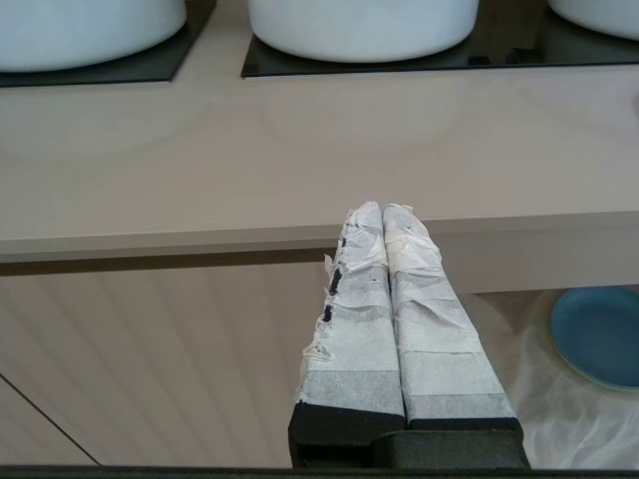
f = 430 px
Tell me the distance between the camera and point x=327, y=51.
=> About 0.537 m
What is the distance between the camera and point x=227, y=345?
=> About 0.433 m
What's the distance to point x=168, y=175 from the camera position?
=> About 0.395 m
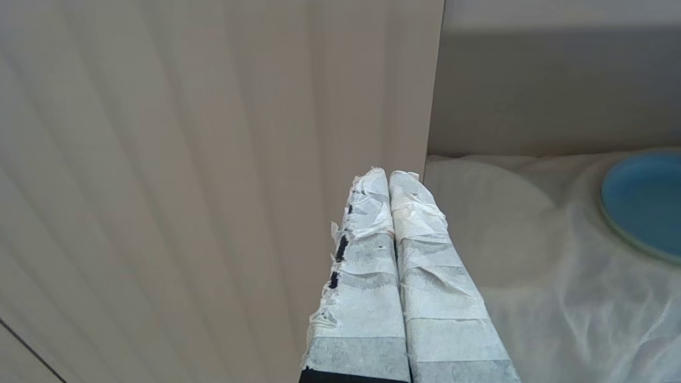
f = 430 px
Tell me the distance between the camera and the ribbed cabinet door seen at x=158, y=167.
=> About 0.319 m
What is the distance between the camera and point x=298, y=211?
=> About 0.349 m
What's the distance to point x=226, y=360 from the camera position?
=> About 0.497 m
